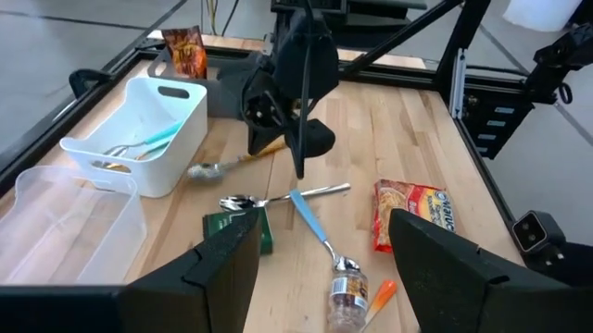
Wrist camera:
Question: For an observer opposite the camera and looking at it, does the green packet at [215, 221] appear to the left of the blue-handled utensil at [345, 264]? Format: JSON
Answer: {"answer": "no"}

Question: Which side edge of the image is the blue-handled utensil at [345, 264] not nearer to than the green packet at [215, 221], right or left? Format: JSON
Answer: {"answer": "left"}

